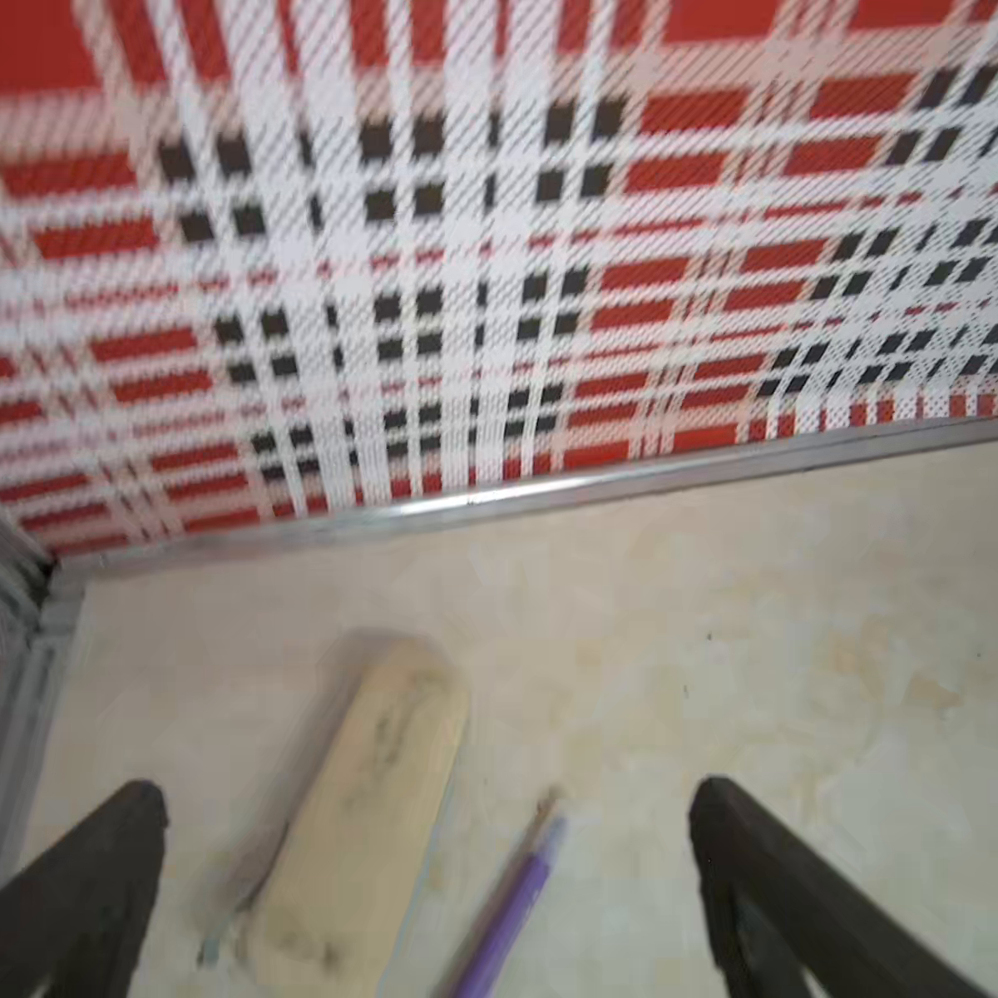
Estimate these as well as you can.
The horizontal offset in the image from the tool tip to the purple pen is 5.8 cm to the right.
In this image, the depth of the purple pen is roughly 31.3 cm.
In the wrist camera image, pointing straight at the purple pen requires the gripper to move down.
